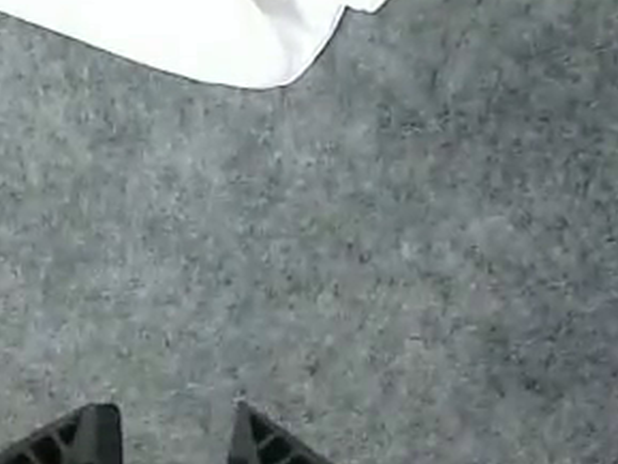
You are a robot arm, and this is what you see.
**Question:** How far from the camera would you say point (x=319, y=193) is?
**Answer:** 9.1 inches.

**Question:** dist point (x=122, y=133) to point (x=285, y=392)?
**Answer:** 3.0 inches.

**Question:** Distance of point (x=285, y=392) from the lens?
**Answer:** 9.6 inches.

**Question:** Compute the norm of the vector from point (x=614, y=409) to point (x=319, y=193).
**Answer:** 3.8 inches.

**Question:** For this image, determine the depth of point (x=614, y=409).
**Answer:** 10.1 inches.

**Question:** From this vantage point, how far off is point (x=606, y=140)?
**Answer:** 9.3 inches.

